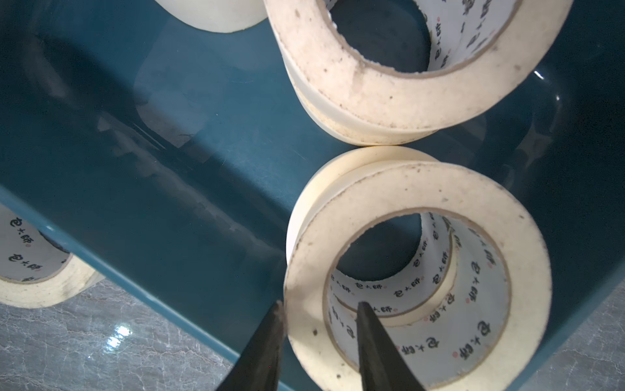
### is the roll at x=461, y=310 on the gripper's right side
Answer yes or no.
Yes.

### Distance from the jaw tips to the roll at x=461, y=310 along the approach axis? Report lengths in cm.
1.6 cm.

